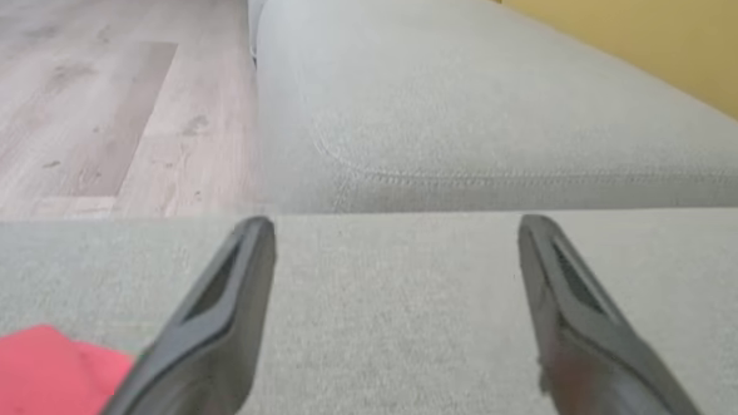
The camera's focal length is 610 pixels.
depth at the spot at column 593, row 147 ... 0.58 m
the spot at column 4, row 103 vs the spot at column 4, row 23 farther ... the spot at column 4, row 23
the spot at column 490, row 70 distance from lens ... 0.71 m
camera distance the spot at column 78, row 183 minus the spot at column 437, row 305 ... 0.88 m
